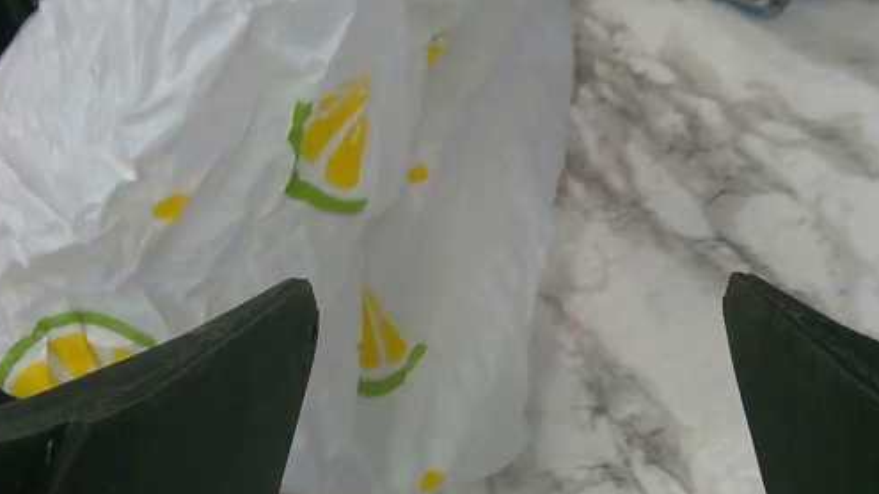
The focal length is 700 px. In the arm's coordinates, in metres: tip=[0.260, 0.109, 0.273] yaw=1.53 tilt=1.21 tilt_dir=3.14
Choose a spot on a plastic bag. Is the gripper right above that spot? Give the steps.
Plastic bag: at (295, 64)
Going straight down, the gripper lands at: (579, 387)
Gap right in the image: about -0.069 m
Gap up in the image: about 0.073 m
Image right, in the arm's axes = (cos(yaw), sin(yaw)) = (cos(1.53), sin(1.53)) = (0.041, 0.999)
Image up, in the arm's axes = (-sin(yaw), cos(yaw)) = (-0.999, 0.041)
Move = gap right * image right + gap up * image up = -0.069 * (0.041, 0.999) + 0.073 * (-0.999, 0.041) = (-0.076, -0.066) m
New position = tip + move = (0.260, 0.109) + (-0.076, -0.066) = (0.184, 0.043) m
Distance to move = sqrt((-0.076)^2 + (-0.066)^2) = 0.101 m
Lined up (within 0.02 m)? 0.101 >= 0.02, so no
